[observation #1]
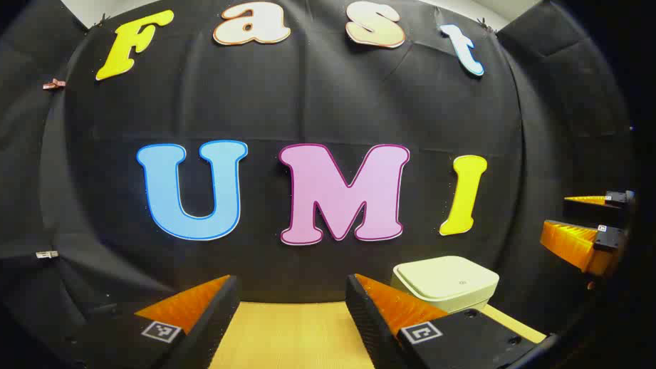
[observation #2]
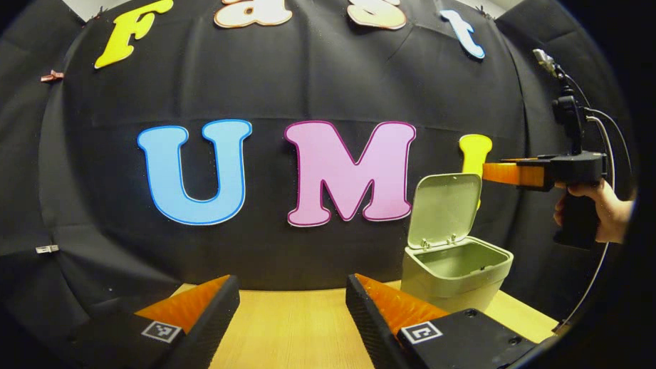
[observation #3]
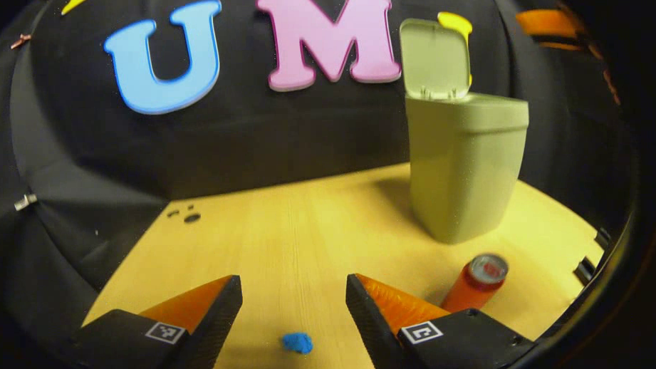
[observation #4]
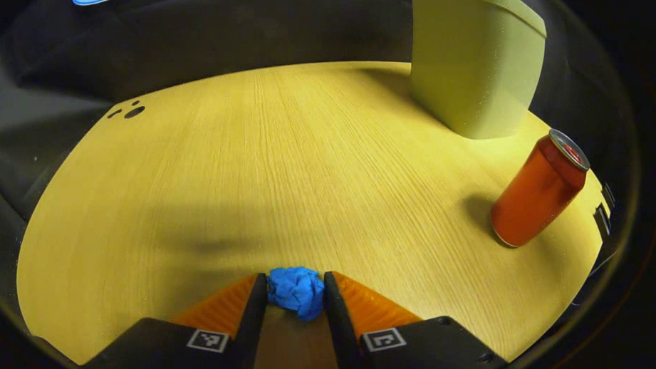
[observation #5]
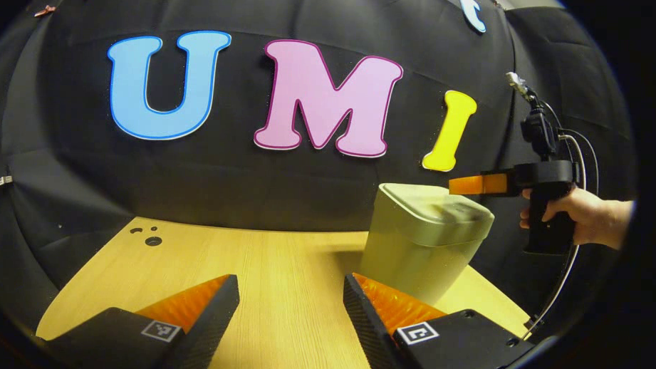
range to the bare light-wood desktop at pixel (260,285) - 456 mm
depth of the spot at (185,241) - 536 mm
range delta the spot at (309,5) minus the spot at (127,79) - 74 mm
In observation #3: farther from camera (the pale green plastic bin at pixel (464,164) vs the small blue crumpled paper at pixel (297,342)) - the pale green plastic bin
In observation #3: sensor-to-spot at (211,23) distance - 337 mm
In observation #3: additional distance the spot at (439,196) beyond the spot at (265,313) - 116 mm
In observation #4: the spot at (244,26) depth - 339 mm
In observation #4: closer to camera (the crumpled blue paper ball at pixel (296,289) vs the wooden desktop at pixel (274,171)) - the crumpled blue paper ball
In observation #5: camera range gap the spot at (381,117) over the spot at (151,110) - 191 mm
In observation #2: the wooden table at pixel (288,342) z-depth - 441 mm
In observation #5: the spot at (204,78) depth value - 393 mm
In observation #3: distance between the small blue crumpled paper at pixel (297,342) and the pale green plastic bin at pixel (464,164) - 384 mm
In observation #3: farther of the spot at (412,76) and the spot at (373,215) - the spot at (373,215)
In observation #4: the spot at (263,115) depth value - 310 mm
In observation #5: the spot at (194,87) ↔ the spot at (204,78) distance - 33 mm
